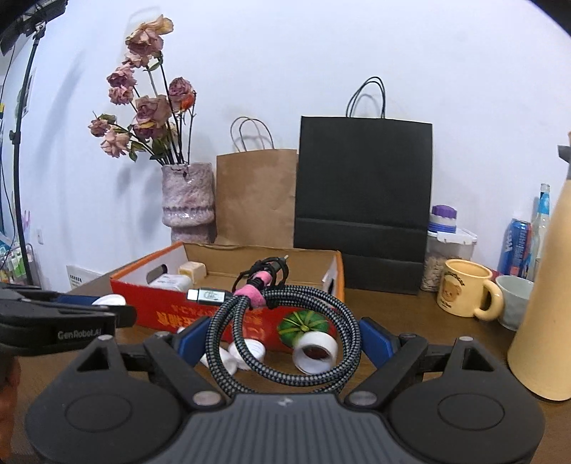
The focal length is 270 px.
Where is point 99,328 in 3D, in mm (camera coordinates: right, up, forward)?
(-111, -42, 125)

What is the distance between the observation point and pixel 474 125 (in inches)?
17.29

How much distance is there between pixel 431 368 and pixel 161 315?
335 mm

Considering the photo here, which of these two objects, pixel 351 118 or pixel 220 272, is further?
pixel 220 272

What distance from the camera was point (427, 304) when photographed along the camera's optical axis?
16.89 inches

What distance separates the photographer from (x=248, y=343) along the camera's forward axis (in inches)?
11.92

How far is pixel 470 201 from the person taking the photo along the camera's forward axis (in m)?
0.496

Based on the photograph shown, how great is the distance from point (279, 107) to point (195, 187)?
0.275 meters

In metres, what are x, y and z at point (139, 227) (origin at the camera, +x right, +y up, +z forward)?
(-0.489, 0.101, 0.780)

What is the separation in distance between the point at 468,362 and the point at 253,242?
53.7 centimetres

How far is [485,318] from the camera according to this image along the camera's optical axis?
340 mm

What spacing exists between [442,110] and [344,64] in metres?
0.246

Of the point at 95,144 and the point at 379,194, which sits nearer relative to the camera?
the point at 379,194

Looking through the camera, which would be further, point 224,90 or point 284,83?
point 224,90

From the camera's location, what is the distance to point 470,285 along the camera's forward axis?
359 mm

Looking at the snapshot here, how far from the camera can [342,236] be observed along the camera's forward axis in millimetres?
490

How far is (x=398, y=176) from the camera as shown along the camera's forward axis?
0.429 metres
